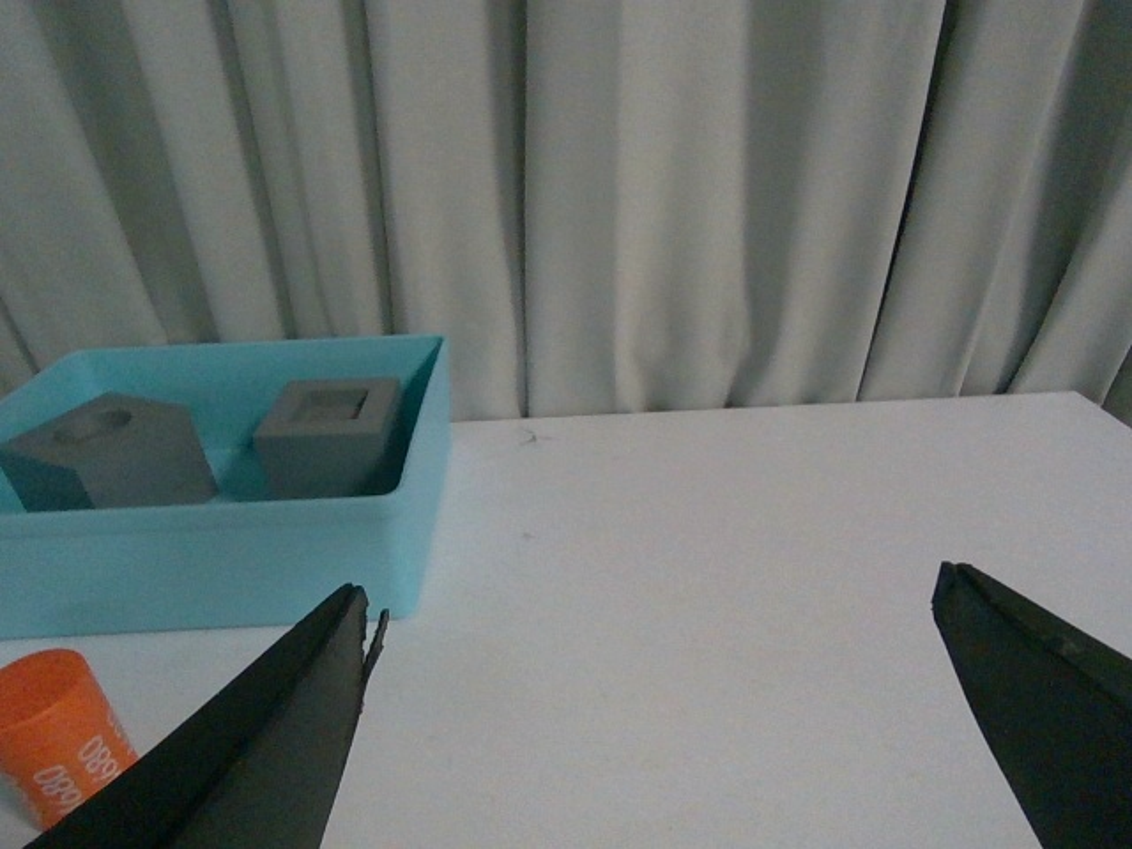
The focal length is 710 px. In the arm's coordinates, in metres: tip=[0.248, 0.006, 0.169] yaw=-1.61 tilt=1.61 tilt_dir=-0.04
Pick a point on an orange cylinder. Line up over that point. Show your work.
Orange cylinder: pixel (61, 733)
Going straight down, the gripper lands: below the image
Error right in the image ≈ -0.239 m
Error up in the image ≈ 0.135 m
Image right, in the arm's axes = (cos(yaw), sin(yaw)) = (cos(-1.61), sin(-1.61)) = (-0.039, -0.999)
Image up, in the arm's axes = (-sin(yaw), cos(yaw)) = (0.999, -0.039)
Move = error right × image right + error up × image up = -0.239 × (-0.039, -0.999) + 0.135 × (0.999, -0.039) = (0.144, 0.233) m
Goal = tip + move = (0.248, 0.006) + (0.144, 0.233) = (0.392, 0.239) m
Distance to move = √(0.144² + 0.233²) = 0.274 m
Lined up already (within 0.02 m)? 0.274 ≥ 0.02, so no
